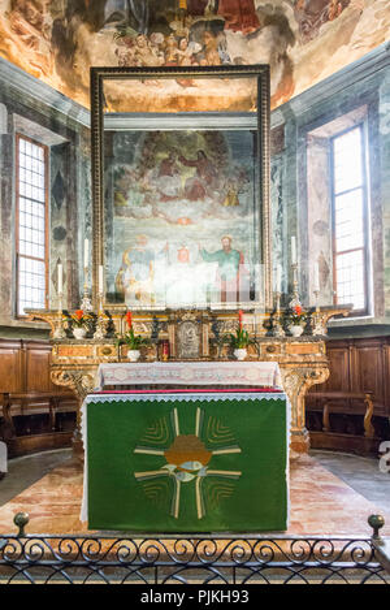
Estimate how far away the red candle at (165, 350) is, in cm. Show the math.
Edge pixels: (165, 341), (165, 361)
Physical size ≈ 27.4 cm
Size in the image = 361 − 341 = 20 px
Focal length ≈ 500 px
Distance = focal length × physical size / size in the image = 500 × 27.4 / 20 = 685.0 cm
